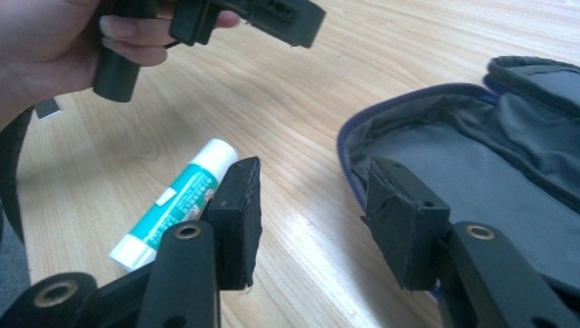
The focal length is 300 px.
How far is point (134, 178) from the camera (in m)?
0.226
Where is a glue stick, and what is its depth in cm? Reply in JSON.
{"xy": [179, 204], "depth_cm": 17.3}
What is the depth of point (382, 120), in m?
0.193
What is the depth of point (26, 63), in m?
0.172
